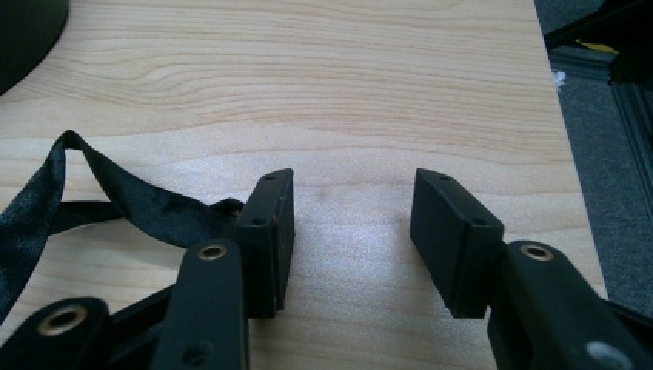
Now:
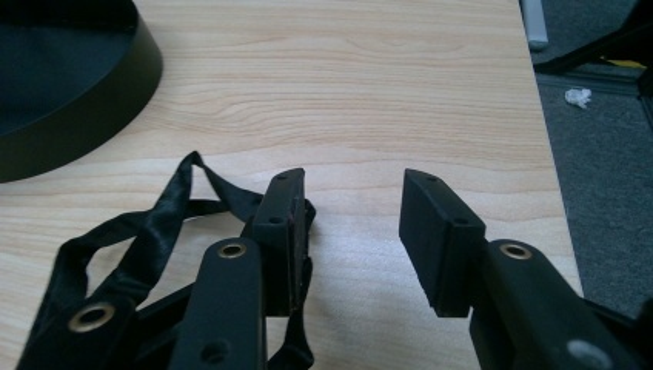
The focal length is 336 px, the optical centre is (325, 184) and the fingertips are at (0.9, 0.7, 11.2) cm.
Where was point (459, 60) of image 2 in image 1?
[453, 21]
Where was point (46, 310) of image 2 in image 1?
out of view
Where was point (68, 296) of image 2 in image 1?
out of view
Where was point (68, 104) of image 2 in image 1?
out of view
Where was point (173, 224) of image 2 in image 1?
[38, 234]
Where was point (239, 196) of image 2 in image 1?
[145, 195]
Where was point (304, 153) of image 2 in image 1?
[250, 135]
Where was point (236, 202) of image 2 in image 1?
[139, 204]
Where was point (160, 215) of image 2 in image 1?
[19, 221]
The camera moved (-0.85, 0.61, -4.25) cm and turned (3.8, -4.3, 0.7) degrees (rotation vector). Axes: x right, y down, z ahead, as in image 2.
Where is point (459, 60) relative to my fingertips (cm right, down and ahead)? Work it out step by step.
Match in image 1: (453, 21)
Lens distortion: small
Without the rotation = (453, 21) rotated by (-3.8, 4.3, -0.7) degrees = (477, 41)
Disparity in y = 41 - 60 = -19 px
Pixels from centre = 41 - 184 = -143 px
Depth = (focal length × move down - pixels from centre × move ahead) / disparity = (336 × 0.61 - (-143) × (-4.25)) / (-19) = (204.96 - 607.75) / (-19) = -402.79 / (-19) = 21.2 cm
Right of the camera = (x - centre x) × depth / focal length = (459 - 325) × 21.2 / 336 = 8.5 cm
Down from the camera = (y - centre y) × depth / focal length = (60 - 184) × 21.2 / 336 = -7.8 cm
Offset = (right, down, depth) - fingertips = (8.5, -7.8, 21.2) - (0.9, 0.7, 11.2) = (7.6, -8.5, 10.0) cm
If I closed now, would that point be between the fingertips? no
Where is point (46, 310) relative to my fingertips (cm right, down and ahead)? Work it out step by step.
Match in image 1: out of view, so can't triangulate
Depth ≈ 10.6 cm
Right of the camera = (x - centre x) × depth / focal length = (46 - 325) × 10.6 / 336 = -8.8 cm
Down from the camera = (y - centre y) × depth / focal length = (310 - 184) × 10.6 / 336 = 4.0 cm
Offset = (right, down, depth) - fingertips = (-8.8, 4.0, 10.6) - (0.9, 0.7, 11.2) = (-9.7, 3.3, -0.6) cm
If I closed now, would that point be between the fingertips? no
